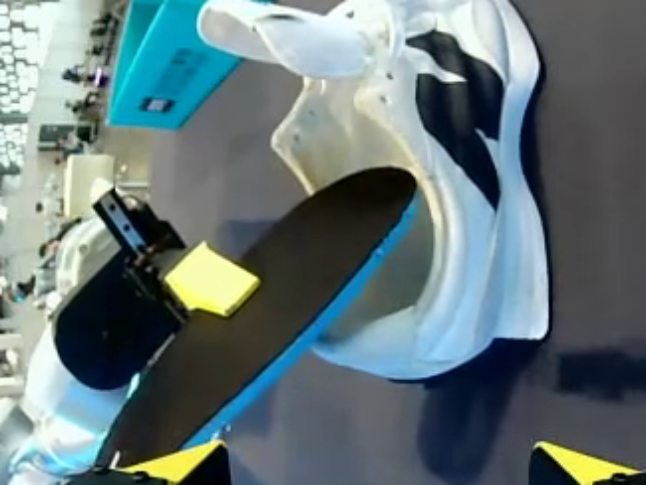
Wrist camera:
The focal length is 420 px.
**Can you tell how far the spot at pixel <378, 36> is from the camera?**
I'd say 18.5 cm.

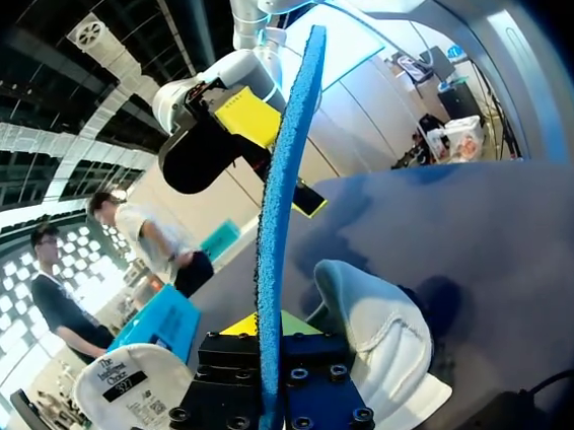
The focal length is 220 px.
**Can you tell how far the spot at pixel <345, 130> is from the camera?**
I'd say 212.0 cm.

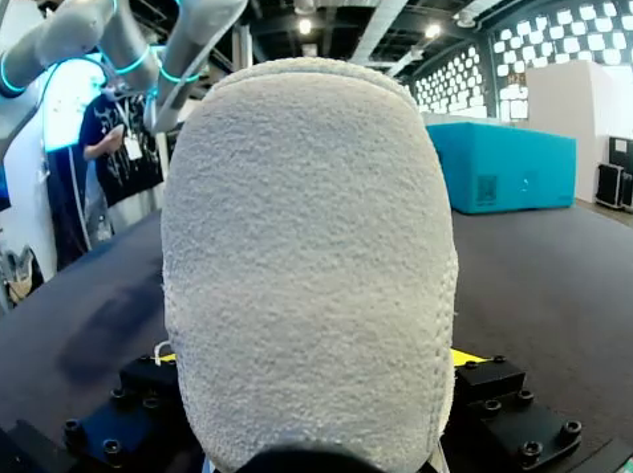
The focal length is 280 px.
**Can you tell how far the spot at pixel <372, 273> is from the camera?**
I'd say 5.0 cm.

